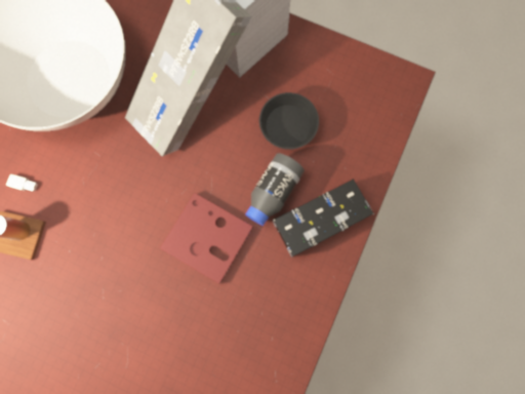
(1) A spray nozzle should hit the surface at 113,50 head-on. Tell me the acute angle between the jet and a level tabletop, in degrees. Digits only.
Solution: 38
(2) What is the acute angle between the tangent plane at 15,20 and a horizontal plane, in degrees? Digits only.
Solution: 61
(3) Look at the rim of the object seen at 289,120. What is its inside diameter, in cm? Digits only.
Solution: 8
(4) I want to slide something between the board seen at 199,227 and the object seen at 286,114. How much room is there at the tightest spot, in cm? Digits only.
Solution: 12
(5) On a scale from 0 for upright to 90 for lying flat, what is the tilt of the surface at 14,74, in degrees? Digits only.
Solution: 40
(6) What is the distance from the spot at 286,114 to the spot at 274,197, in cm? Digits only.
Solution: 15
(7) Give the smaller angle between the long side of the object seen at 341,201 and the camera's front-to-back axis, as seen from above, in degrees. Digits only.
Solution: 64
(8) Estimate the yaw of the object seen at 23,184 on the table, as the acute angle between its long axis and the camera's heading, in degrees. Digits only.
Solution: 73
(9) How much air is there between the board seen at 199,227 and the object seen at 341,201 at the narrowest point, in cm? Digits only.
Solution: 3
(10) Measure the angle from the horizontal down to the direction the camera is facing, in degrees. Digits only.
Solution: 79
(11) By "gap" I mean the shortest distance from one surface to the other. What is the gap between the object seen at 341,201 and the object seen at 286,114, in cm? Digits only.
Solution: 8
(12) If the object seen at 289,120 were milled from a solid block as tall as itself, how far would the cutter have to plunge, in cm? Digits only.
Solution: 2
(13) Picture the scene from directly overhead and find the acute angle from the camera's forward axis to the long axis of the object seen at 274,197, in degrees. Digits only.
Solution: 33
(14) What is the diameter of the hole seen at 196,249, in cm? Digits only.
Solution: 2
